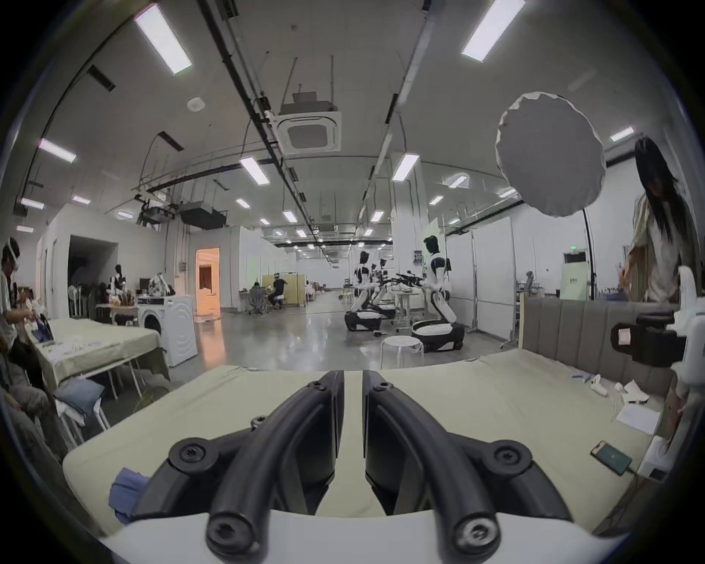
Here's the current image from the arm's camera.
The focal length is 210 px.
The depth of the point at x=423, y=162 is 21.4 ft.
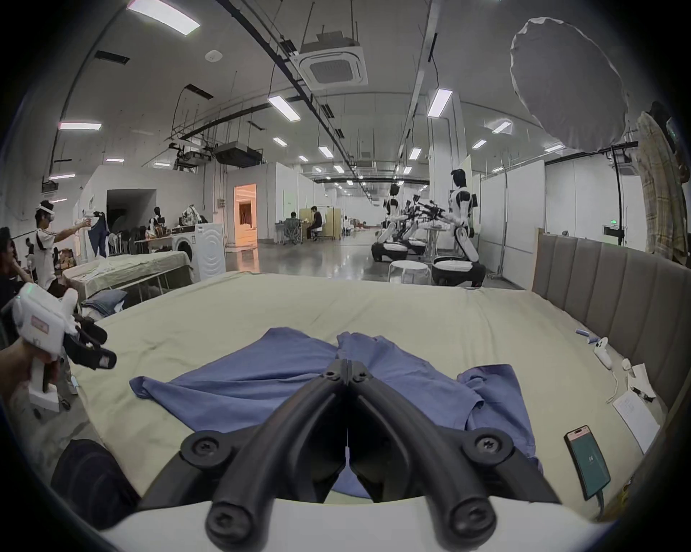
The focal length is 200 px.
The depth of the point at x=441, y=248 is 17.7 ft.
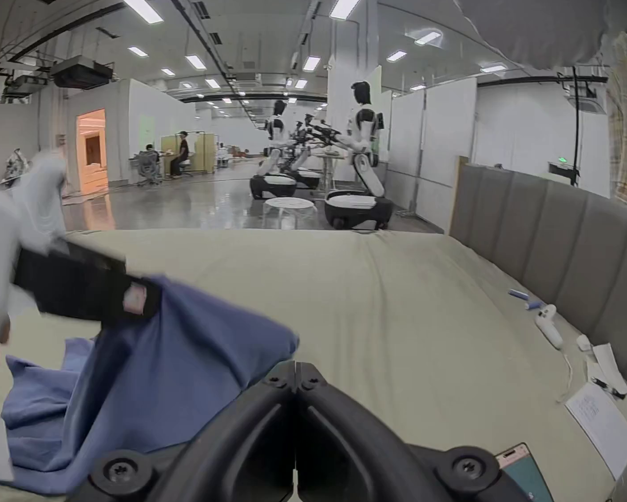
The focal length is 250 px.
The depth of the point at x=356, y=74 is 16.7 ft.
